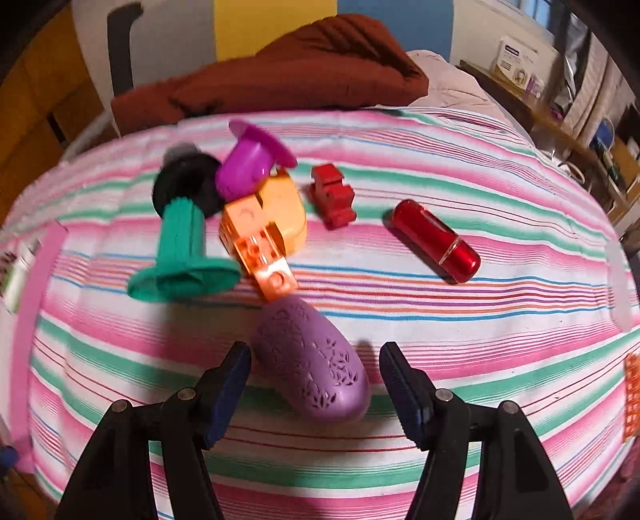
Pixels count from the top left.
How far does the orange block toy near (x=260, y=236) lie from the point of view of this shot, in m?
0.124 m
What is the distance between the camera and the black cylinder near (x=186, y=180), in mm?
132 mm
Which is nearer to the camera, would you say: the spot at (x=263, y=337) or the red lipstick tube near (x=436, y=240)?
the spot at (x=263, y=337)
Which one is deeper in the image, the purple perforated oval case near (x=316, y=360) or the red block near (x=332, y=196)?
the red block
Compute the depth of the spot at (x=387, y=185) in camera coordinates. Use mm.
190 mm
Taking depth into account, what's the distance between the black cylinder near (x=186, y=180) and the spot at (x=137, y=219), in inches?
3.5 in
